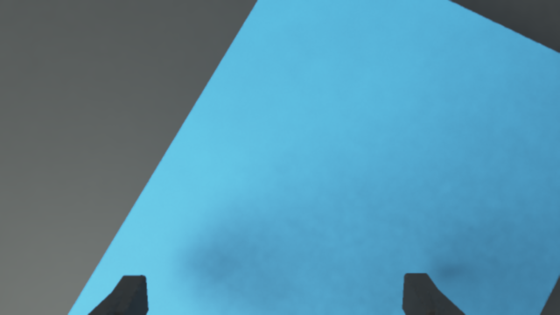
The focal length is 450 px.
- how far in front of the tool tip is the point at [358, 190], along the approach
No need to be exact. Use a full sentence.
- The point at [358, 190] lies ahead of the gripper tips, along the gripper axis, by 0.03 meters.
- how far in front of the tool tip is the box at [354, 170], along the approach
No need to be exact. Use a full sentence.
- The box lies ahead of the gripper tips, along the gripper axis, by 0.03 meters.
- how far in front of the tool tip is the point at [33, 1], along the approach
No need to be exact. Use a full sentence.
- The point at [33, 1] lies ahead of the gripper tips, along the gripper axis, by 0.15 meters.
